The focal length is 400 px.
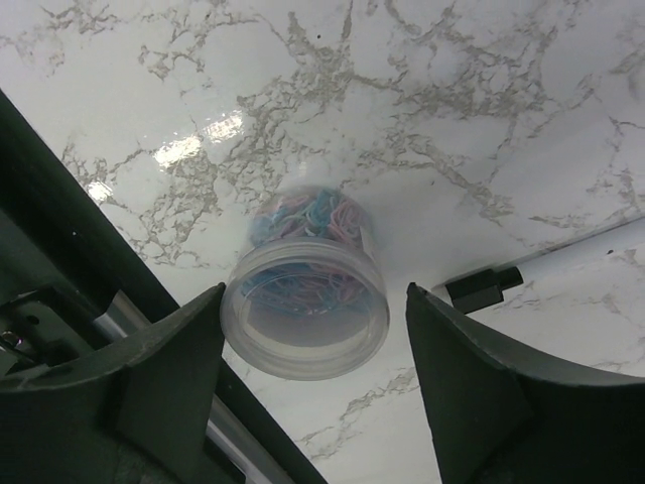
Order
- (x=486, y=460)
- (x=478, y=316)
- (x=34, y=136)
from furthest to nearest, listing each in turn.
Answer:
1. (x=478, y=316)
2. (x=34, y=136)
3. (x=486, y=460)

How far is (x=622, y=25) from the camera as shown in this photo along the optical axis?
134mm

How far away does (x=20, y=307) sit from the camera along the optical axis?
19.7 centimetres

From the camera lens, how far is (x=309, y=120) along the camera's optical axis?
15.3 centimetres

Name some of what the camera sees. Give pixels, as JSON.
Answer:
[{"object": "clear tub", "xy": [302, 328]}]

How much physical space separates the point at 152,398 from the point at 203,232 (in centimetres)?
10.4

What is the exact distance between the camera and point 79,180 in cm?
16.8

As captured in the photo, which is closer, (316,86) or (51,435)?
(51,435)

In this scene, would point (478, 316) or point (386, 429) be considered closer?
point (478, 316)

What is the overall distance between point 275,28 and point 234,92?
1.07 inches

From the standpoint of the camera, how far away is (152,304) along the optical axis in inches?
8.47

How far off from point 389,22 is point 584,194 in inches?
4.31

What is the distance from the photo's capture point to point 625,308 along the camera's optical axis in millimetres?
199

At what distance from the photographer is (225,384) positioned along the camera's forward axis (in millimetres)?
245

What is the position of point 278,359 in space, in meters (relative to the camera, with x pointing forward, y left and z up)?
(0.151, 0.016, -0.045)

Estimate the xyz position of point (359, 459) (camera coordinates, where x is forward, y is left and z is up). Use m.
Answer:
(0.276, -0.027, -0.153)

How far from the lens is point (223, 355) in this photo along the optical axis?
223mm
